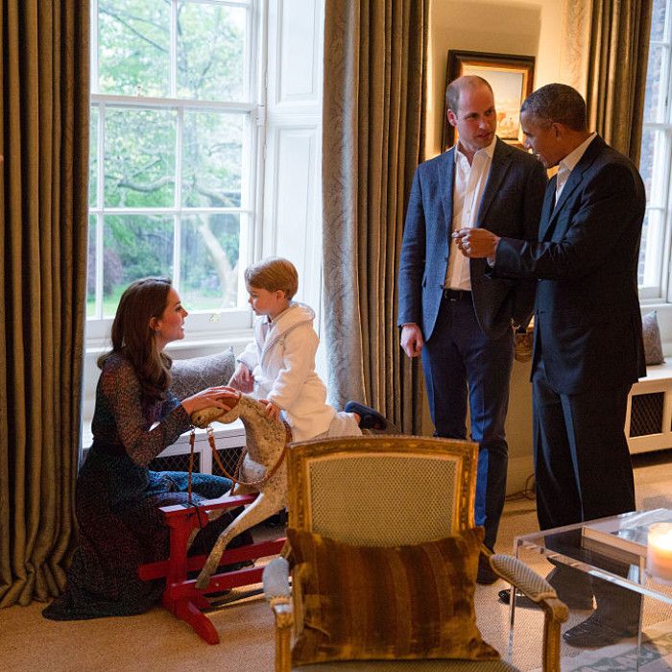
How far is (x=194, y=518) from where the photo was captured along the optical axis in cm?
328

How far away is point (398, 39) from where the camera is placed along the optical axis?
402 centimetres

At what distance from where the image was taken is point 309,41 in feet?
13.6

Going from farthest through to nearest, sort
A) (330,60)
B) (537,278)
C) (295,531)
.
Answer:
(330,60)
(537,278)
(295,531)

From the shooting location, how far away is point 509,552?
4.00m

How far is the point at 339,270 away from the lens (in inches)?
161

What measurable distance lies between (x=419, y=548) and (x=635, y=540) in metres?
0.91

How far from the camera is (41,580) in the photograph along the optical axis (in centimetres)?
346

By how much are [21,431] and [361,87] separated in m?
1.86

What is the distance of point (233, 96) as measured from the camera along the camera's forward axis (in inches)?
171

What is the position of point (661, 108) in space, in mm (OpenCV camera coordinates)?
(1932, -1352, 5891)

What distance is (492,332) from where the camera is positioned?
11.9ft

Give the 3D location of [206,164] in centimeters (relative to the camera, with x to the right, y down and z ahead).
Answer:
(-56, -75, 432)

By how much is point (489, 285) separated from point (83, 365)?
1.47 m

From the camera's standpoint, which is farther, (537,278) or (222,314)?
(222,314)

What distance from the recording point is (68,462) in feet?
11.5

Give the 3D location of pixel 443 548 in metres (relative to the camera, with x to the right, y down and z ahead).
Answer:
(0.26, 0.51, 2.38)

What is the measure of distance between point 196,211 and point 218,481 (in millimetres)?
1257

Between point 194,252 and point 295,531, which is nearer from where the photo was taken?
point 295,531

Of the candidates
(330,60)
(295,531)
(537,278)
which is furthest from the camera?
(330,60)

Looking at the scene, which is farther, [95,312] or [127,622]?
[95,312]

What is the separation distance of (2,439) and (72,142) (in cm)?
104

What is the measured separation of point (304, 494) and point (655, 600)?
1008 mm
